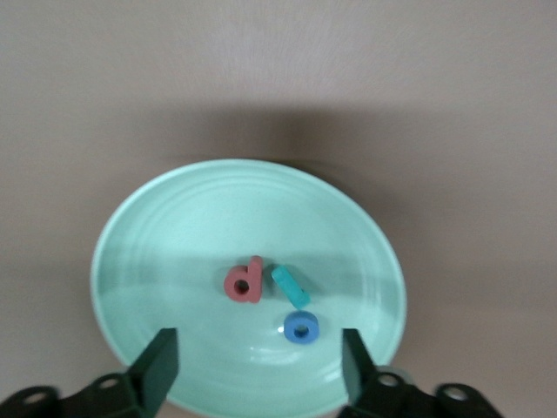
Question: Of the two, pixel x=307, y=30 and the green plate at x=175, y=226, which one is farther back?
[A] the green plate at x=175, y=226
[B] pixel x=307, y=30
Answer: [A] the green plate at x=175, y=226

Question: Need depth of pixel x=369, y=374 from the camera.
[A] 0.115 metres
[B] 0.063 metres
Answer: [A] 0.115 metres

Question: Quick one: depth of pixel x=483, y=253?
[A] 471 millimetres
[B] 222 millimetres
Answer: [B] 222 millimetres

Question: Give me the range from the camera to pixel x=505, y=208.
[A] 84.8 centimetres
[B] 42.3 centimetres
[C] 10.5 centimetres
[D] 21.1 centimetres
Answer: [D] 21.1 centimetres

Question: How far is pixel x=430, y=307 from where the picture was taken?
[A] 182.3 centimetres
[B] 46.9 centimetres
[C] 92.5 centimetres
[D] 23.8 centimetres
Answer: [D] 23.8 centimetres

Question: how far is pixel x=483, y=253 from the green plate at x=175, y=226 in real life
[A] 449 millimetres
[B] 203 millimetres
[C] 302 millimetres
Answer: [B] 203 millimetres

